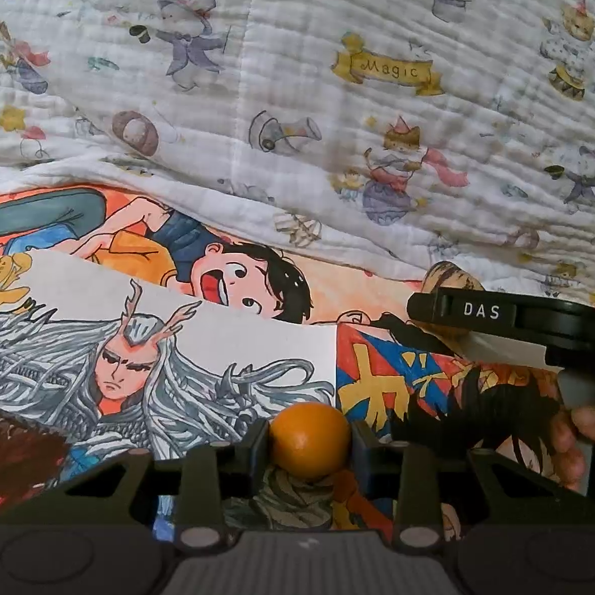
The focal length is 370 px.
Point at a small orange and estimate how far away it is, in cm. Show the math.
Location: (310, 434)
Edges: (310, 402), (310, 480)
Span in pixels = 480 - 402 = 78 px
Real span ≈ 3.3 cm
Depth = focal length · real span / span in pixels = 370 · 3.3 / 78 = 15.7 cm
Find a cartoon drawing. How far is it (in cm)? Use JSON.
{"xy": [184, 34], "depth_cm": 16.3}
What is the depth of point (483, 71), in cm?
17.8
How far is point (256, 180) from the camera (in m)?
0.24
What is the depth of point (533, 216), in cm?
25.6
